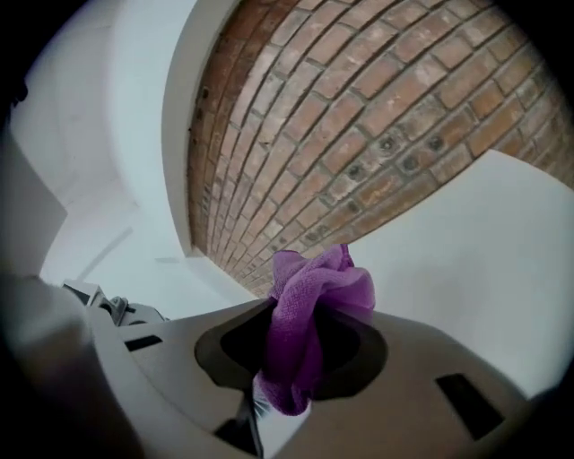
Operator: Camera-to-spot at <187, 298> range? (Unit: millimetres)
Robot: 934mm
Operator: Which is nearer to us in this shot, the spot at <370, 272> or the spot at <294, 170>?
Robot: the spot at <370, 272>
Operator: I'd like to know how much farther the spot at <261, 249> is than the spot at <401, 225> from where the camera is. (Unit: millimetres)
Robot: 384mm
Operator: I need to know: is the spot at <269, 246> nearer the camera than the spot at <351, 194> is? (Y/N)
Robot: N
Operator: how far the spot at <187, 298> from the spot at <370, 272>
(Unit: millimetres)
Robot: 1351mm
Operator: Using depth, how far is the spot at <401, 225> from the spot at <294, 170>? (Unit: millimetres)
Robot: 303mm
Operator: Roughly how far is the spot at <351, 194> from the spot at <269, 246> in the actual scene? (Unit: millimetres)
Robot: 416mm
